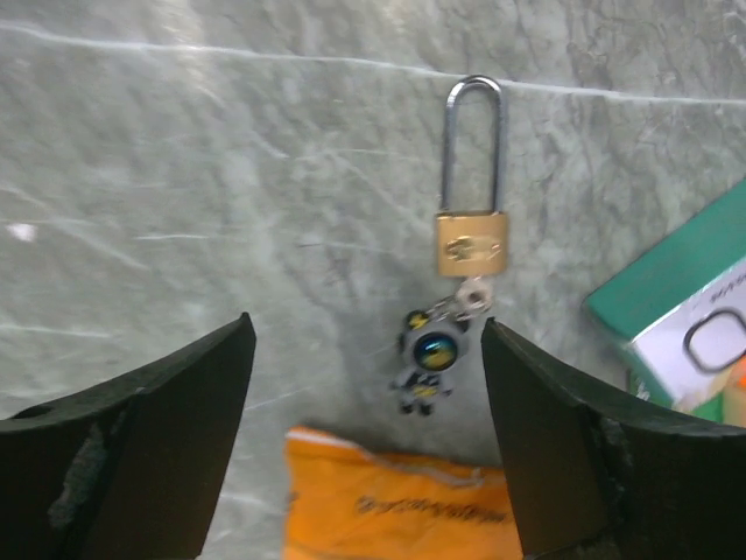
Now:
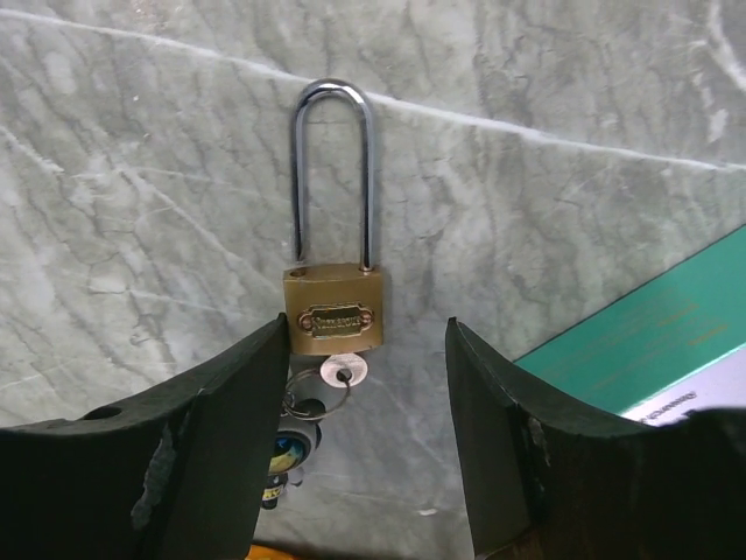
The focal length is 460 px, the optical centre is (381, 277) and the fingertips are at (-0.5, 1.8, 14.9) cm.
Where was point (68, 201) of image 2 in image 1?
[288, 178]
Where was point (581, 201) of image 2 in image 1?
[655, 141]
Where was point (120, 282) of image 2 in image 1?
[320, 236]
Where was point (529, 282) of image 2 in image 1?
[621, 209]
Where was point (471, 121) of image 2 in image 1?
[568, 91]
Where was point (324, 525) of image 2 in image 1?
[467, 437]
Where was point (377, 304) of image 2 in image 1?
[503, 238]
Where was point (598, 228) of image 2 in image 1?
[671, 160]
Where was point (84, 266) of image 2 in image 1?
[296, 226]
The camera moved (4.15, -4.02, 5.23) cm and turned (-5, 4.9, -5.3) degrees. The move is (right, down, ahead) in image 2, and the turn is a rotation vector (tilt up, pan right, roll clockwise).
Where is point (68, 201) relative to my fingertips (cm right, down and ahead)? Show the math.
In image 1: (288, 178)
Lens distortion: small
With the camera's turn undone = (288, 178) rotated by (5, -4.9, 5.3) degrees = (255, 122)
Shift in x = 255 - 68 = 187 px
Pixels from centre = 255 - 381 = -126 px
Depth = (focal length * move right - pixels from centre * move ahead) / shift = (460 * 4.15 - (-126) * 5.23) / 187 = (1909 - (-658.98)) / 187 = 2567.98 / 187 = 13.7 cm
Right of the camera ~ -9.5 cm
Down from the camera ~ -2.3 cm
Offset = (right, down, depth) - fingertips = (-9.5, -2.3, 13.7) - (-0.5, 1.8, 14.9) = (-9.0, -4.1, -1.2) cm
Between the fingers? no
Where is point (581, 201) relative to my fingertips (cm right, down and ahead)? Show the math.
In image 1: (655, 141)
Lens distortion: small
With the camera's turn undone = (655, 141) rotated by (5, -4.9, 5.3) degrees = (623, 128)
Shift in y = 128 - 201 = -73 px
Pixels from centre = 128 - 277 = -149 px
Depth = (focal length * move down - pixels from centre * move ahead) / shift = (460 * (-4.02) - (-149) * 5.23) / (-73) = (-1849.2 - (-779.27)) / (-73) = -1069.93 / (-73) = 14.7 cm
Right of the camera = (x - centre x) * depth / focal length = (581 - 381) * 14.7 / 460 = 6.4 cm
Down from the camera = (y - centre y) * depth / focal length = (201 - 277) * 14.7 / 460 = -2.4 cm
Offset = (right, down, depth) - fingertips = (6.4, -2.4, 14.7) - (-0.5, 1.8, 14.9) = (6.9, -4.2, -0.2) cm
Between the fingers? no
